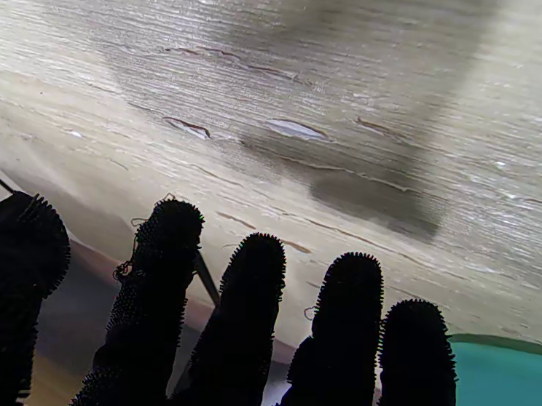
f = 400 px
What's the distance to the spot at pixel [520, 397] from the camera position? Round it.
18 cm.
What depth does the camera see the spot at pixel [253, 198] at? Round it.
The depth is 18 cm.
Give me the direct distance from the spot at pixel [459, 328] to the spot at pixel [331, 99]. Round it.
Straight line: 15 cm.
Compute the norm of the vector from the spot at pixel [520, 397] to the spot at pixel [82, 264]. Round it.
Close to 50 cm.
What is the depth value of the spot at pixel [82, 264]? Round it.
Its depth is about 53 cm.
how far away is the spot at pixel [380, 227] from the spot at pixel [81, 134]
Round it.
My estimate is 15 cm.
Camera distance of the spot at pixel [459, 328]? Round it.
The spot at pixel [459, 328] sits about 20 cm away.
